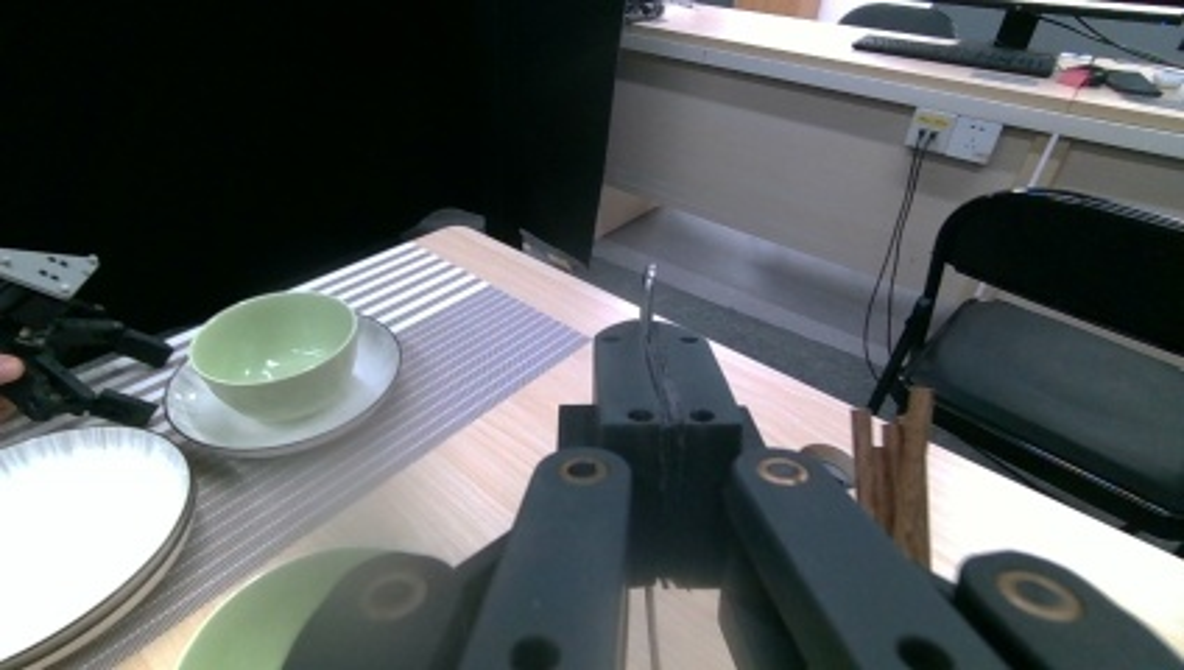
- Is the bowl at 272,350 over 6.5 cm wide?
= Yes.
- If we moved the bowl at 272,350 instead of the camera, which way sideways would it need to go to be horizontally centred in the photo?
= right
